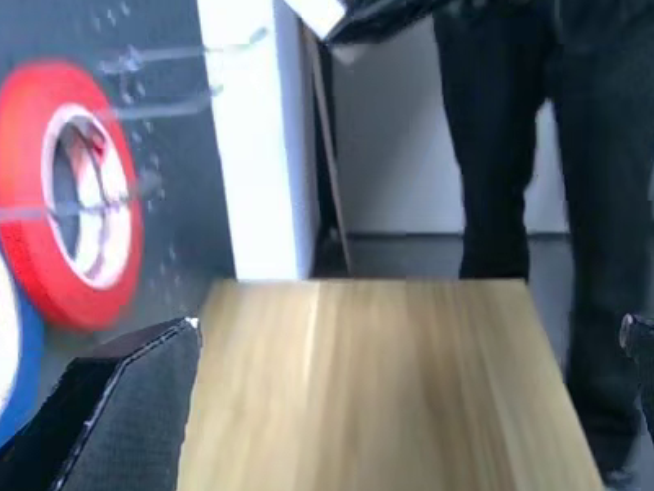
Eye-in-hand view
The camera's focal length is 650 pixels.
(1) So how far away from us is the point at 97,41 in this picture?
Solution: 37.7 cm
(2) Distance between the point at 234,304 and the point at 348,483 please
Solution: 22.6 cm
(3) How far off is the point at 97,41 from the point at 653,375?
Solution: 36.2 cm
(4) How far into the scene is the point at 25,483, counting from the camera?
Solution: 6.2 cm
